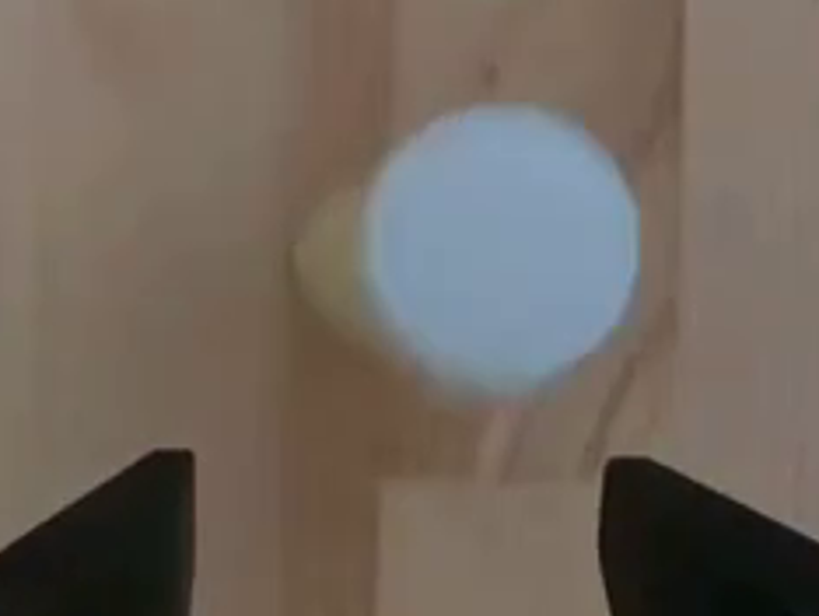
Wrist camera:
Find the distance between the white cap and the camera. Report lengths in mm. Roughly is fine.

105 mm

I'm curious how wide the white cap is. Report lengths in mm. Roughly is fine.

26 mm

